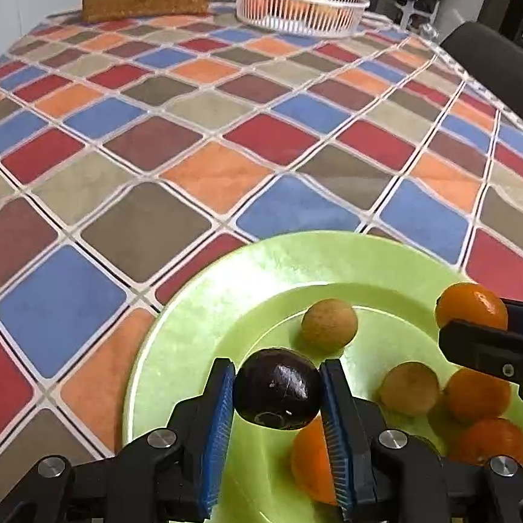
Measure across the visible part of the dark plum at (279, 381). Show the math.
Real size: about 2.5 cm
Edge pixels: (271, 428), (285, 349)
Size in the image = sqrt((285 - 271)^2 + (428 - 349)^2) = 80 px
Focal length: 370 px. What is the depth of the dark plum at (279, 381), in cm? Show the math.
Distance from the camera = focal length * real size / size in the image = 370 * 2.5 / 80 = 11.6 cm
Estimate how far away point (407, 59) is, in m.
0.557
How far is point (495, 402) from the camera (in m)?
0.151
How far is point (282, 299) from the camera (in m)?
0.198
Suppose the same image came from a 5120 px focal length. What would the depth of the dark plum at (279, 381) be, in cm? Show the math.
Distance from the camera = focal length * real size / size in the image = 5120 * 2.5 / 80 = 160.0 cm
